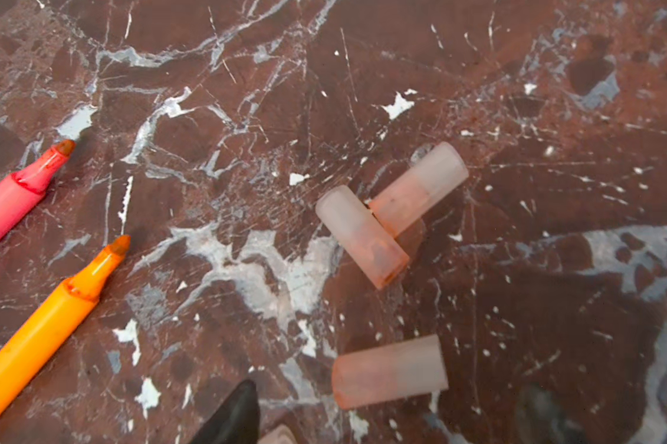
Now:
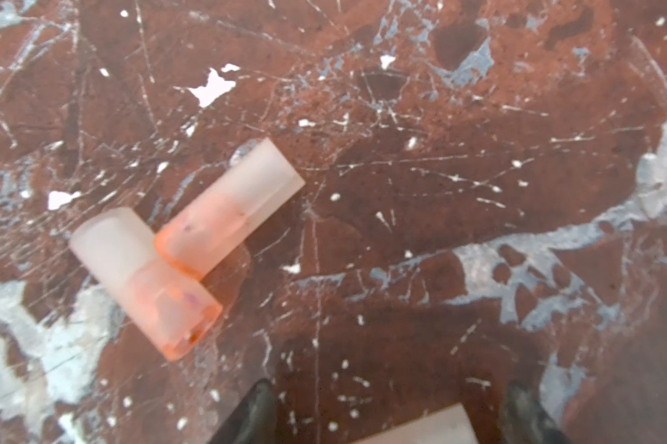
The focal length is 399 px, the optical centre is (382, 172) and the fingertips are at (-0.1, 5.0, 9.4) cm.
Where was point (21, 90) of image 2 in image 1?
[270, 105]
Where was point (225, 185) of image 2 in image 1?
[416, 173]
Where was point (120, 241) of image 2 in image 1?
[345, 206]
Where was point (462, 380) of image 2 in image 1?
[588, 332]
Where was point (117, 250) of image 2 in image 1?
[343, 212]
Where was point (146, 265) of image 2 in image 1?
[363, 224]
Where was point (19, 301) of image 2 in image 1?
[272, 243]
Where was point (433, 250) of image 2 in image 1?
[566, 233]
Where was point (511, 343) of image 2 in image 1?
[630, 308]
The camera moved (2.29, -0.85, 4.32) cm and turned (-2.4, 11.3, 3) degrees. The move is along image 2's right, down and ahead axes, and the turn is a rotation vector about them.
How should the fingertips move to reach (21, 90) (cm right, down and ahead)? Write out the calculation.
In image 1: (270, 105)
Lens distortion: small
Without the rotation = (270, 105) rotated by (2.4, -11.3, -3) degrees = (173, 90)
Disparity in x = 173 - 21 = 152 px
Pixels from centre = 173 - 382 = -209 px
Depth = (focal length * move right - pixels from centre * move ahead) / disparity = (399 * 2.29 - (-209) * 4.32) / 152 = (913.71 - (-902.88)) / 152 = 1816.59 / 152 = 12.0 cm
Right of the camera ≈ -10.9 cm
Down from the camera ≈ -2.3 cm
From the fingertips = (right, down, depth) - fingertips = (-10.9, -2.3, 12.0) - (-0.1, 5.0, 9.4) = (-10.8, -7.3, 2.6) cm
Is that point where the fingertips would close? no
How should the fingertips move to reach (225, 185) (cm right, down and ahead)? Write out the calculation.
In image 1: (416, 173)
Lens distortion: small
Without the rotation = (416, 173) rotated by (2.4, -11.3, -3) degrees = (337, 156)
Disparity in x = 337 - 225 = 112 px
Pixels from centre = 337 - 382 = -45 px
Depth = (focal length * move right - pixels from centre * move ahead) / disparity = (399 * 2.29 - (-45) * 4.32) / 112 = (913.71 - (-194.4)) / 112 = 1108.11 / 112 = 9.9 cm
Right of the camera = (x - centre x) * depth / focal length = (225 - 382) * 9.9 / 399 = -3.9 cm
Down from the camera = (y - centre y) * depth / focal length = (185 - 172) * 9.9 / 399 = 0.3 cm
From the fingertips = (right, down, depth) - fingertips = (-3.9, 0.3, 9.9) - (-0.1, 5.0, 9.4) = (-3.8, -4.7, 0.5) cm
Is that point where the fingertips would close? no
